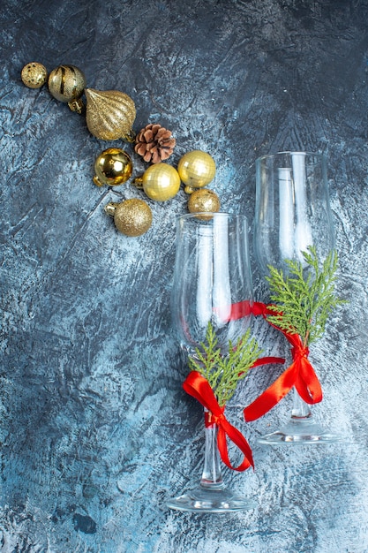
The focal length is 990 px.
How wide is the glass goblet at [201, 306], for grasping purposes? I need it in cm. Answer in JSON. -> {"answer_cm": 4.5}
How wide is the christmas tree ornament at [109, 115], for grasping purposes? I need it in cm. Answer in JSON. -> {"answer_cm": 3.5}
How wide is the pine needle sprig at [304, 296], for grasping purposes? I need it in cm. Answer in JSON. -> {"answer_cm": 5.0}
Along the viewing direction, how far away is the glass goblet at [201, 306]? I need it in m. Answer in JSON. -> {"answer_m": 0.619}
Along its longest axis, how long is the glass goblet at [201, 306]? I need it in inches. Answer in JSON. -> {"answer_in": 7.4}
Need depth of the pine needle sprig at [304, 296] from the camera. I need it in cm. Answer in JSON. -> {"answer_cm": 64.4}
